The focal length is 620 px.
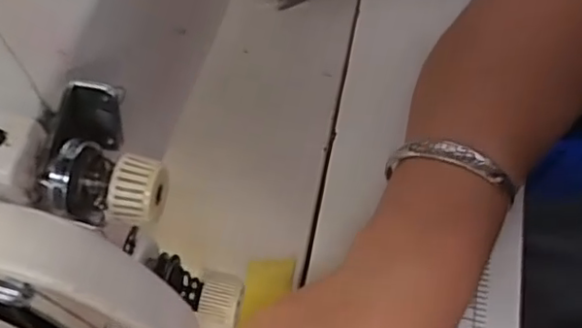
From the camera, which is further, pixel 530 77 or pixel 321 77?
pixel 321 77

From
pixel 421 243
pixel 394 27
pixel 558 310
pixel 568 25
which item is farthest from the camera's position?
pixel 558 310

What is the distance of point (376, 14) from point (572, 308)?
0.270m

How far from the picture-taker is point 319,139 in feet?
1.225

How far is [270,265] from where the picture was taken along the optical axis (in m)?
0.338

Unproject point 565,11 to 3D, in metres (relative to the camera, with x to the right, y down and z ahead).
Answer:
(0.140, -0.078, 0.322)

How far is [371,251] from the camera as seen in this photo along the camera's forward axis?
0.932ft

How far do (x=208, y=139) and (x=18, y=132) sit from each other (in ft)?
0.764

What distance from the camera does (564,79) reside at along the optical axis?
32.0 cm

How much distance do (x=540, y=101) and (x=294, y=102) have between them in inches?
5.34

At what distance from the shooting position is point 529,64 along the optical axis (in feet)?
1.069

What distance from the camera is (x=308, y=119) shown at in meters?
0.375

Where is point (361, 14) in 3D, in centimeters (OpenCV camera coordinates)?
(4.7, -10.1, 41.8)

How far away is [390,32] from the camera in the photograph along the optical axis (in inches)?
16.51

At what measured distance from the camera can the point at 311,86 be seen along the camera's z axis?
385 millimetres

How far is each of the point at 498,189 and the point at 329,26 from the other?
175 mm

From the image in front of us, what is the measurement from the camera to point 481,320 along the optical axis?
0.325 metres

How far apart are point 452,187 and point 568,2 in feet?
0.394

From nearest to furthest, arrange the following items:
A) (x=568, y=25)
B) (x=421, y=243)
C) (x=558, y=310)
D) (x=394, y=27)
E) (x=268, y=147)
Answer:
1. (x=421, y=243)
2. (x=568, y=25)
3. (x=268, y=147)
4. (x=394, y=27)
5. (x=558, y=310)

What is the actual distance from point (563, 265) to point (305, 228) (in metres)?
0.285

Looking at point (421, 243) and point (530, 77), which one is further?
point (530, 77)

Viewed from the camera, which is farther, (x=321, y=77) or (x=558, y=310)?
(x=558, y=310)

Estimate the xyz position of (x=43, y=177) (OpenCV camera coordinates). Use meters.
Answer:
(-0.051, 0.003, 0.126)
